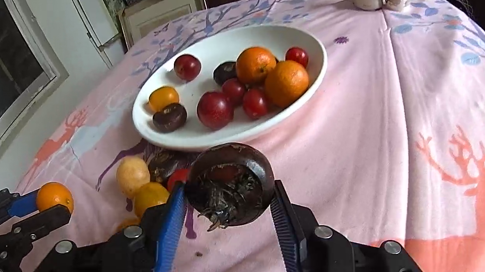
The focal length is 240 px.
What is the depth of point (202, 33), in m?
0.543
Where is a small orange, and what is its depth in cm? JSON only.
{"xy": [287, 81], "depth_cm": 21.9}
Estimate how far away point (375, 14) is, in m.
0.358
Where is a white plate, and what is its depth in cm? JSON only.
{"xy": [224, 46], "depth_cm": 38.4}
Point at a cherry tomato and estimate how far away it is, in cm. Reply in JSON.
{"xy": [298, 55], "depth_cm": 26.6}
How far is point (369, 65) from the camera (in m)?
0.260
